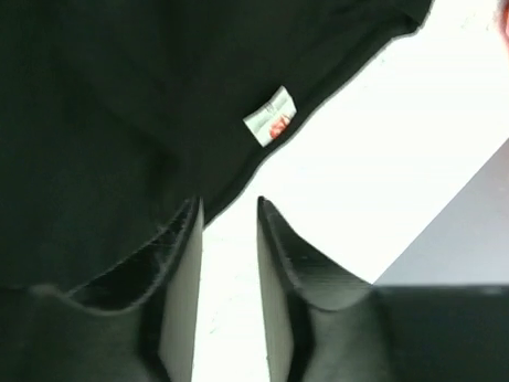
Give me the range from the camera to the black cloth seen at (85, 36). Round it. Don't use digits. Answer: Eighteen centimetres.
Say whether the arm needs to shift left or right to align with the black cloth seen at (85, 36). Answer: Left.
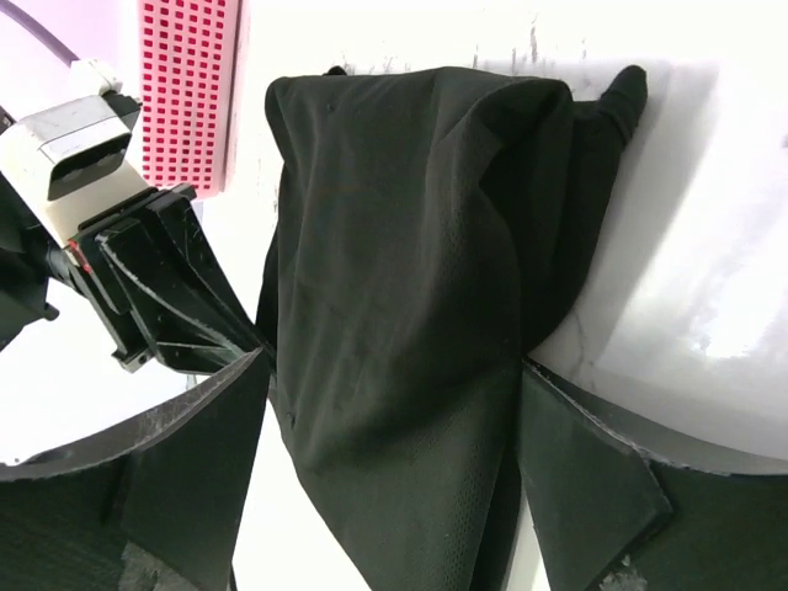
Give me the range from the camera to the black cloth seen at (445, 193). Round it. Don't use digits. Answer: Twelve centimetres.
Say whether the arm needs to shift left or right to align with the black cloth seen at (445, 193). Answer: Right.
